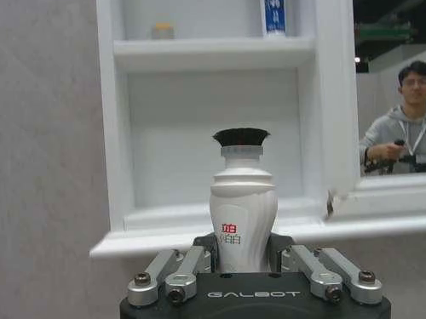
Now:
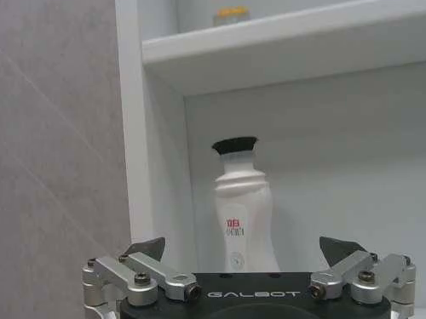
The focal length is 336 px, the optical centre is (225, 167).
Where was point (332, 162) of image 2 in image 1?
[215, 121]
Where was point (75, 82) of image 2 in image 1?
[43, 52]
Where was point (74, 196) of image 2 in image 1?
[42, 134]
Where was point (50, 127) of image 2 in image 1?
[21, 83]
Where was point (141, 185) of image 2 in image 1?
[112, 123]
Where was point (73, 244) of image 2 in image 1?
[41, 167]
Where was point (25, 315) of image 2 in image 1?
[0, 217]
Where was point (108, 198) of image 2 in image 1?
[69, 136]
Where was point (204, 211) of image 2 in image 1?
[137, 146]
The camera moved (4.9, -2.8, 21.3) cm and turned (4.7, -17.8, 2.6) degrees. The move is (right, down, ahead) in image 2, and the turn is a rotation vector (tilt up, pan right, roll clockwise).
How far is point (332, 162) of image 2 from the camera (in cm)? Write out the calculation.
Match in image 1: (215, 121)
Lens distortion: small
Without the rotation = (215, 121) rotated by (-4.7, 17.8, -2.6) degrees = (320, 146)
Shift in y = 146 - 162 = -16 px
Pixels from centre = 146 - 167 = -21 px
Depth = (focal length · move down - pixels from centre · move ahead) / shift = (336 · (-2.8) - (-21) · 21.3) / (-16) = (-940.8 - (-447.3)) / (-16) = -493.5 / (-16) = 30.8 cm
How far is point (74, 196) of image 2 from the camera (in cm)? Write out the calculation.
Match in image 1: (42, 134)
Lens distortion: small
Without the rotation = (42, 134) rotated by (-4.7, 17.8, -2.6) degrees = (161, 169)
Shift in x = 161 - 74 = 87 px
Pixels from centre = 161 - 225 = -64 px
Depth = (focal length · move right - pixels from centre · move ahead) / shift = (336 · 4.9 - (-64) · 21.3) / 87 = (1646.4 - (-1363.2)) / 87 = 3009.6 / 87 = 34.6 cm
